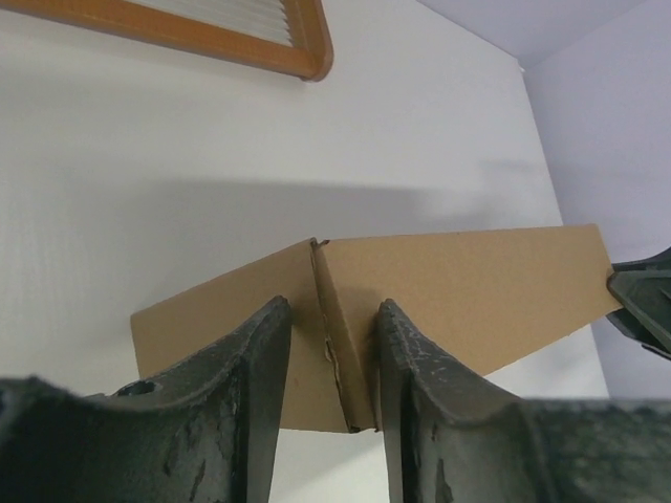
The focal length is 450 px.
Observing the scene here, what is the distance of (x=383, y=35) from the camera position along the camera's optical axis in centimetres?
49.9

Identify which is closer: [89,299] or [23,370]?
[23,370]

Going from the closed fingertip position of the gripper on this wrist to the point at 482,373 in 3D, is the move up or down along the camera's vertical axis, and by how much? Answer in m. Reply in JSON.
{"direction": "down", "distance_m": 0.029}

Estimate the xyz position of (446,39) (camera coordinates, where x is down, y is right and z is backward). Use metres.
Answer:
(-0.281, 0.147, -0.593)

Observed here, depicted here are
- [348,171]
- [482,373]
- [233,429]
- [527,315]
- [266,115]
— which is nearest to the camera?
[233,429]

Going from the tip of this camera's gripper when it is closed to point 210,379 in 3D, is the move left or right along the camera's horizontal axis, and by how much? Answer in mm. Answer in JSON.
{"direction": "left", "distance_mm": 21}

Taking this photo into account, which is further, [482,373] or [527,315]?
[527,315]

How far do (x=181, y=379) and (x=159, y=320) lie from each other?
0.15 meters

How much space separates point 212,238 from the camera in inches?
12.21

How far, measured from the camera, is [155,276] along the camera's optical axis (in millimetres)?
280

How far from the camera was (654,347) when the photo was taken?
331 mm

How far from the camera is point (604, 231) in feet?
2.40

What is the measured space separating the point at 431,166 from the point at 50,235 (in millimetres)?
372

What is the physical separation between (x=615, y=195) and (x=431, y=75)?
1.309 ft

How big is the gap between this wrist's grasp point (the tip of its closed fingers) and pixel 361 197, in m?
0.28

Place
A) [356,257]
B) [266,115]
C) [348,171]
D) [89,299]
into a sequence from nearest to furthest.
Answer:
[356,257] < [89,299] < [266,115] < [348,171]

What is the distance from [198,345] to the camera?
0.19m

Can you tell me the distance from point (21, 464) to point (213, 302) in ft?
0.49

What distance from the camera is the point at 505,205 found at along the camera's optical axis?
59.2 cm

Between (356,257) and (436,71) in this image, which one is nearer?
(356,257)

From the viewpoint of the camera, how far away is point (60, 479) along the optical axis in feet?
0.13

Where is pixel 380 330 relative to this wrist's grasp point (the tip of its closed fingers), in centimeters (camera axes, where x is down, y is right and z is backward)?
(0.5, 1.5, 1.4)

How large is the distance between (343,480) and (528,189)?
0.49 metres

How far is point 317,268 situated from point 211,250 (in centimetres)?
18.2

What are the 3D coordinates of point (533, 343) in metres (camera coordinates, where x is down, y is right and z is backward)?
(0.042, 0.091, -0.204)

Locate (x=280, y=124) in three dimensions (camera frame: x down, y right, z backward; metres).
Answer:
(-0.104, -0.045, -0.373)

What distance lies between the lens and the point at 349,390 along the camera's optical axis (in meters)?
0.14
